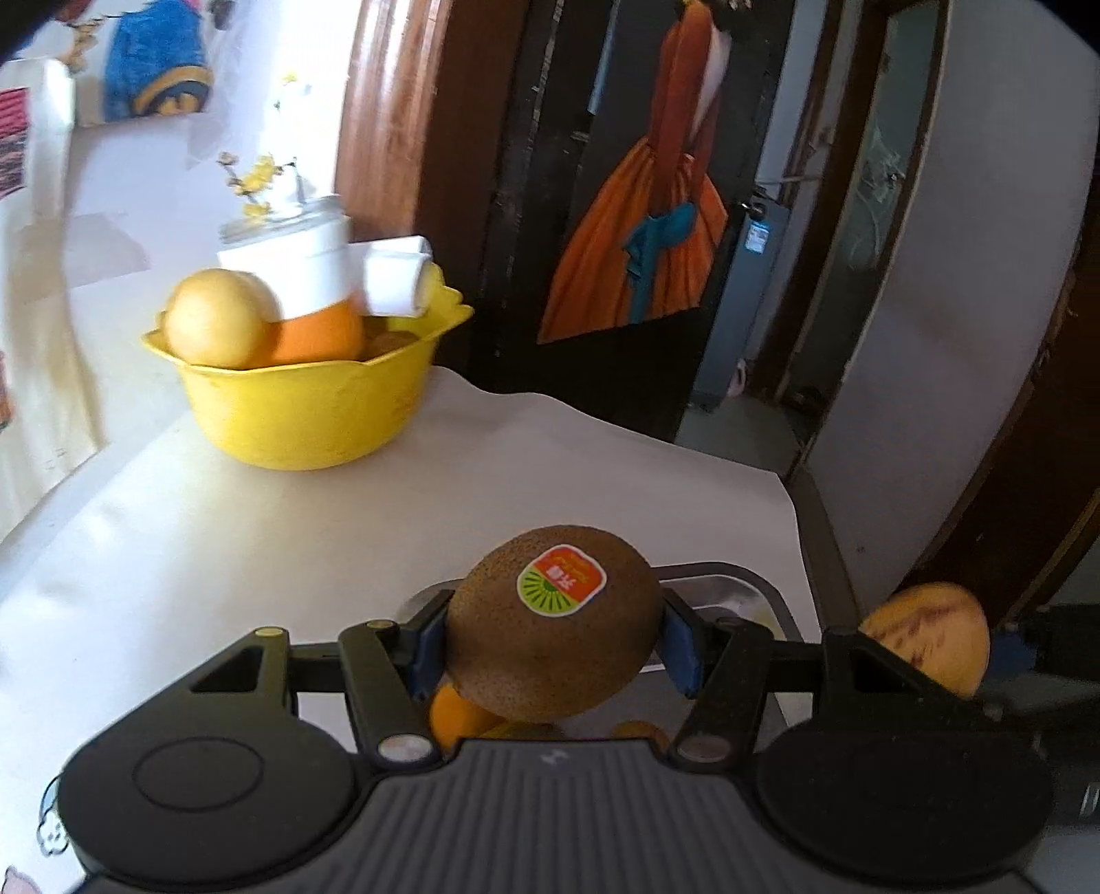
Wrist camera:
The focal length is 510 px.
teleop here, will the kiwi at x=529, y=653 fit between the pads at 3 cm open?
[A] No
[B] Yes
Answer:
A
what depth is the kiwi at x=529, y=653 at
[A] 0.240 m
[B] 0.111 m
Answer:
B
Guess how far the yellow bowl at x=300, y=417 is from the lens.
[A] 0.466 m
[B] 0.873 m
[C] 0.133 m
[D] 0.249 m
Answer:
D
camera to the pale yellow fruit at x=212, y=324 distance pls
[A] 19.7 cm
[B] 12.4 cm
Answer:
A
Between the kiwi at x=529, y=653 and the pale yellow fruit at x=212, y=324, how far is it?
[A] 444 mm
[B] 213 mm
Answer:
B
